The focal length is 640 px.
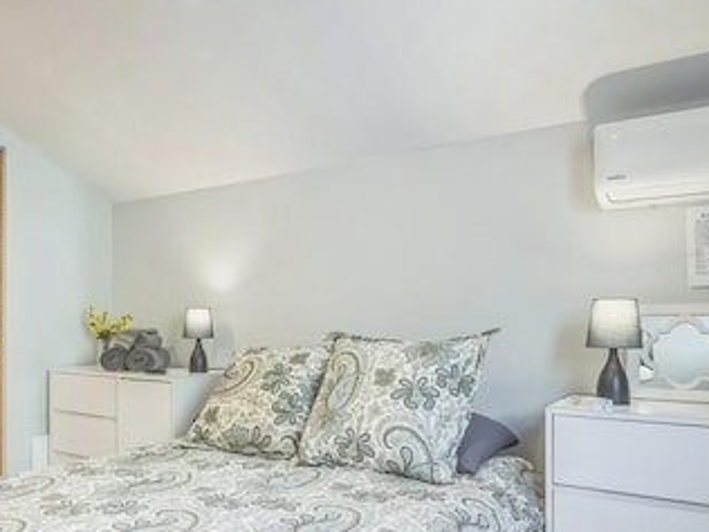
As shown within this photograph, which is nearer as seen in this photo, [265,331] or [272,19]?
[272,19]

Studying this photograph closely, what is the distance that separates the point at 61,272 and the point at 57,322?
1.01 feet

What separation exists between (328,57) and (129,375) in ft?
6.25

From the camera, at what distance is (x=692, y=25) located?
2.21 meters

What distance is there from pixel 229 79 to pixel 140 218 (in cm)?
155

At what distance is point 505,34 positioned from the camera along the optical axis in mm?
2341

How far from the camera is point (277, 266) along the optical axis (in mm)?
3436

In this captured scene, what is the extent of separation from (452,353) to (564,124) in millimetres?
1078

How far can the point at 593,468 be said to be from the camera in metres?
2.09

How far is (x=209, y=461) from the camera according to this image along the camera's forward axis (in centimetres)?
226

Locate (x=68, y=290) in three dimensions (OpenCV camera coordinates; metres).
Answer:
(-1.81, 0.16, 3.88)

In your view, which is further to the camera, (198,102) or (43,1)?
(198,102)

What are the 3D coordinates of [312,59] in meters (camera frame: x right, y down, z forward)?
(-0.18, -0.80, 2.61)

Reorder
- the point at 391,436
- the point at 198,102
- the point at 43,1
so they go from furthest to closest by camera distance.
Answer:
the point at 198,102 → the point at 43,1 → the point at 391,436

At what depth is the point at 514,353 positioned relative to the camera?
9.00ft

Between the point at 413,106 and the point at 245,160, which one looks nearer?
the point at 413,106

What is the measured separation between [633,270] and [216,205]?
219cm

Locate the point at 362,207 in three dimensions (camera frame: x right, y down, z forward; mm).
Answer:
(25, -275, 3191)

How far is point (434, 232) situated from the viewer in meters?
2.99

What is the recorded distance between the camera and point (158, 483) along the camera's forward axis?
6.35 ft

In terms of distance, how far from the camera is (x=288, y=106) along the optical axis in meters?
2.90

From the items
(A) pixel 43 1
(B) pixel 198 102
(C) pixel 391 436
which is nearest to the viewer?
(C) pixel 391 436

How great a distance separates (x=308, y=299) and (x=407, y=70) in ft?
4.14
